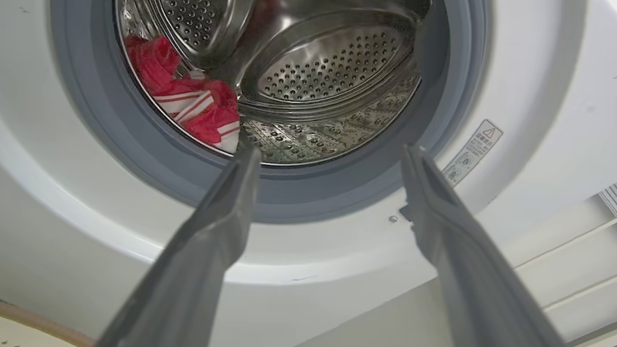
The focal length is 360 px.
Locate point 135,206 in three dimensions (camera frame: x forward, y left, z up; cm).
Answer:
(39.2, 17.9, -3.4)

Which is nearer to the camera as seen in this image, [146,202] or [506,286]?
[506,286]

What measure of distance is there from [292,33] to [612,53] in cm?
51.3

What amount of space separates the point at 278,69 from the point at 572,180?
53.5 cm

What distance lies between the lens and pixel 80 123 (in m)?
0.33

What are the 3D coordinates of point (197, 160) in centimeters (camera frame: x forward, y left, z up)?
(41.3, 12.3, 1.5)

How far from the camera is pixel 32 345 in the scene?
0.40 m

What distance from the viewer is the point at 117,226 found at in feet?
1.32

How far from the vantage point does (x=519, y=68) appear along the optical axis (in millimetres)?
284

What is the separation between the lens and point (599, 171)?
1.086 feet

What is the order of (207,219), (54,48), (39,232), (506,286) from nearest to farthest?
(506,286), (207,219), (54,48), (39,232)

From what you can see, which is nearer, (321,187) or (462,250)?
(462,250)

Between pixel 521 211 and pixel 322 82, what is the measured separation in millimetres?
471

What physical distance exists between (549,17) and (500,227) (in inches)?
8.62

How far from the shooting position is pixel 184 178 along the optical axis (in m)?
0.37

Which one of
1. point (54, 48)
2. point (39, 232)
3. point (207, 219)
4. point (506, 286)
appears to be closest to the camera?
point (506, 286)

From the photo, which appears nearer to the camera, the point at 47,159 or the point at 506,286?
the point at 506,286

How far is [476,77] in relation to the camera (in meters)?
0.29

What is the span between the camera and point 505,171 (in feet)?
1.12

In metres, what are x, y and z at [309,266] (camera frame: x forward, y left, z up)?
(0.441, -0.001, -0.110)

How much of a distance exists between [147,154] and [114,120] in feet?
0.14

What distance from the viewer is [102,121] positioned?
12.84 inches

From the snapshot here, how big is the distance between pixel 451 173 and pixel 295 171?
17.7cm
